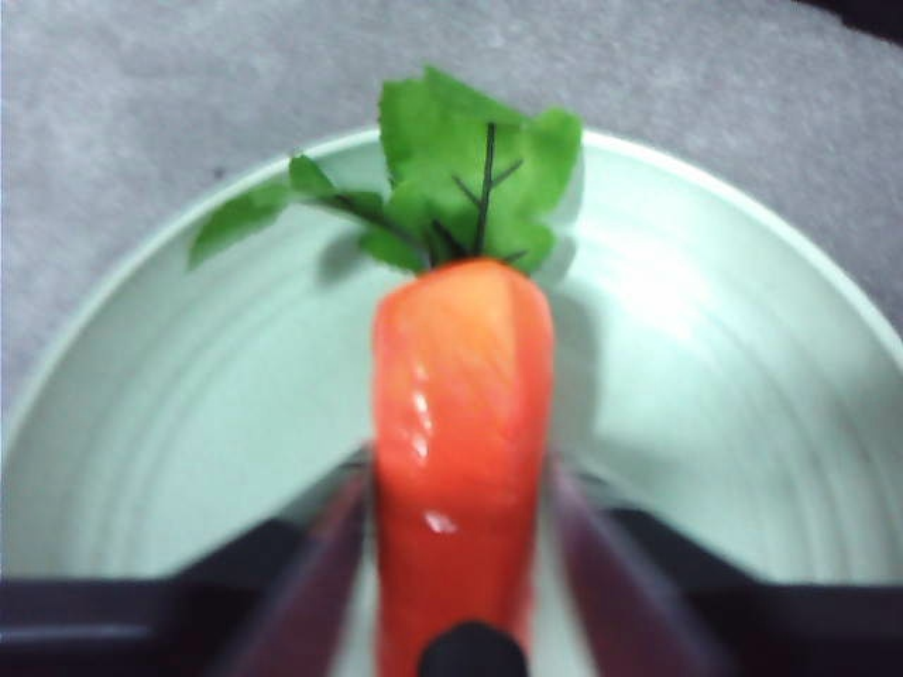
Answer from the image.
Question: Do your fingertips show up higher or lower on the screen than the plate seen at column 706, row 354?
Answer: lower

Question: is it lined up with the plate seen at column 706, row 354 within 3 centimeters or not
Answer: no

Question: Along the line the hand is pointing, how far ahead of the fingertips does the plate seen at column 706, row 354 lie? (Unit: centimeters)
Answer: 2.2 centimeters

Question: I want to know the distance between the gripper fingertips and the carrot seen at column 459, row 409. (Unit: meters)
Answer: 0.022 meters

